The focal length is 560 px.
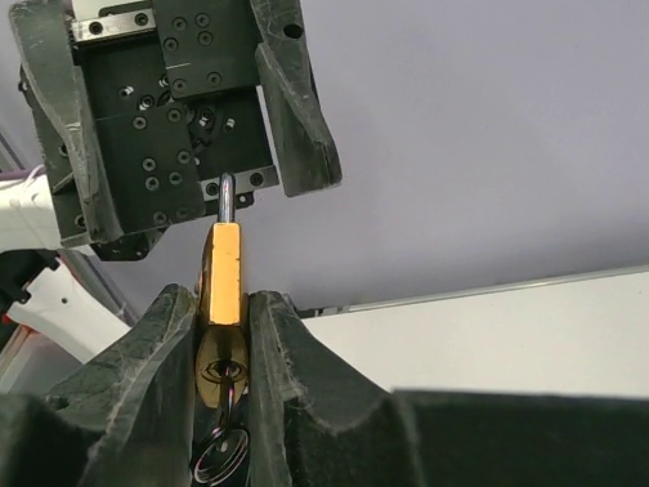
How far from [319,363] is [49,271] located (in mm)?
511

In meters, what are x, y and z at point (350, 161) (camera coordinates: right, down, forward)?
(0.030, -0.104, 0.717)

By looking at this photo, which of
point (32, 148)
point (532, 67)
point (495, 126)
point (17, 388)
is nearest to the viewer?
point (532, 67)

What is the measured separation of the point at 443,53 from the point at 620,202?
0.292 meters

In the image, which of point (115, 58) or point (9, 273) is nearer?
point (115, 58)

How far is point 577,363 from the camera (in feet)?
2.157

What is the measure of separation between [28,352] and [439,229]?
755mm

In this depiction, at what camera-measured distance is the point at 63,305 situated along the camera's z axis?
1.715 ft

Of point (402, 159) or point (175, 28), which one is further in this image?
point (402, 159)

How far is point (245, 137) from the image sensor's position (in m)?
0.238

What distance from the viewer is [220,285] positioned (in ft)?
0.407

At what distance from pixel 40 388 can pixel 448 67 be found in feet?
2.597

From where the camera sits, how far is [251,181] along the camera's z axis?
239 millimetres

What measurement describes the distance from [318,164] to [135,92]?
10.4 cm

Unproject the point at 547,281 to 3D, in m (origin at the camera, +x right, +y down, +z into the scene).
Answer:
(0.281, 0.048, 0.767)

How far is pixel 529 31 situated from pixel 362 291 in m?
0.418

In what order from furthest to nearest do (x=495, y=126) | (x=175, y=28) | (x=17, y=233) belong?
1. (x=495, y=126)
2. (x=17, y=233)
3. (x=175, y=28)

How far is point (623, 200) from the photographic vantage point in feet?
2.378

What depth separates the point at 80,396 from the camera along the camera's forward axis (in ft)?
0.226

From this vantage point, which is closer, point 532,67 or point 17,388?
point 532,67

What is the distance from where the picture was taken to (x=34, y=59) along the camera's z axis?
189 millimetres

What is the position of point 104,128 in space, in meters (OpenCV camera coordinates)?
(-0.091, -0.048, 0.217)

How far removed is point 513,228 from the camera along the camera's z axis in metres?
0.764
